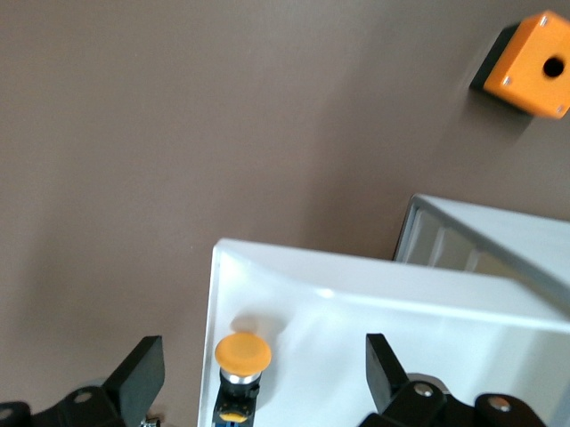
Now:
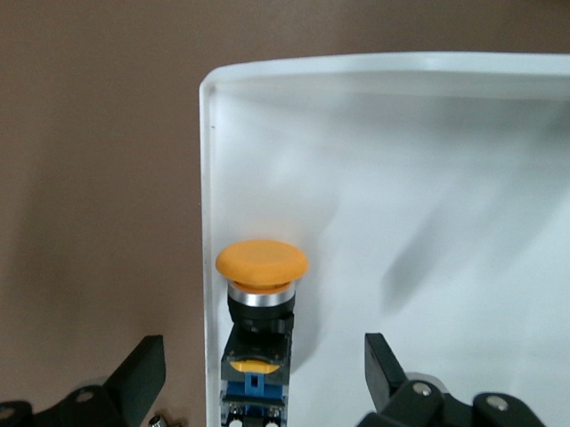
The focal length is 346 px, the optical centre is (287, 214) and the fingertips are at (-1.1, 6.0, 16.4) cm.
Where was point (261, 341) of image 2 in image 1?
[238, 400]
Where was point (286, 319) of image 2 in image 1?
[255, 390]
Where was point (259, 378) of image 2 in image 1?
[235, 423]
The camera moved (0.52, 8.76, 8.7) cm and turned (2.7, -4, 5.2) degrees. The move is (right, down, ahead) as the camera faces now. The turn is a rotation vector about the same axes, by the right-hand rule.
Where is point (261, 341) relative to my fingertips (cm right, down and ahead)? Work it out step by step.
Same point in image 1: (238, 400)
Lens distortion: small
With the camera's turn undone = (238, 400) rotated by (-2.7, 4, -5.2) degrees = (280, 423)
Parallax in y = 423 - 341 = 82 px
Pixels from centre = 423 - 214 = 209 px
Depth = (focal length * move down - pixels from centre * move ahead) / parallax = (346 * 8.76 - 209 * 8.7) / 82 = (3030.96 - 1818.3) / 82 = 1212.66 / 82 = 14.8 cm
Right of the camera = (x - centre x) * depth / focal length = (261 - 287) * 14.8 / 346 = -1.1 cm
Down from the camera = (y - centre y) * depth / focal length = (341 - 214) * 14.8 / 346 = 5.4 cm
From the fingertips = (right, down, depth) - fingertips = (-1.1, 5.4, 14.8) - (-1.1, 6.0, 16.4) = (0.0, -0.6, -1.6) cm
Between the fingers? yes
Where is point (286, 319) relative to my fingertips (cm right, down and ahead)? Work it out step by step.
Same point in image 1: (255, 390)
Lens distortion: small
With the camera's turn undone = (255, 390) rotated by (-2.7, 4, -5.2) degrees = (296, 412)
Parallax in y = 412 - 319 = 93 px
Pixels from centre = 412 - 214 = 198 px
Depth = (focal length * move down - pixels from centre * move ahead) / parallax = (346 * 8.76 - 198 * 8.7) / 93 = (3030.96 - 1722.6) / 93 = 1308.36 / 93 = 14.1 cm
Right of the camera = (x - centre x) * depth / focal length = (286 - 287) * 14.1 / 346 = 0.0 cm
Down from the camera = (y - centre y) * depth / focal length = (319 - 214) * 14.1 / 346 = 4.3 cm
From the fingertips = (right, down, depth) - fingertips = (0.0, 4.3, 14.1) - (-1.1, 6.0, 16.4) = (1.1, -1.7, -2.3) cm
Between the fingers? no
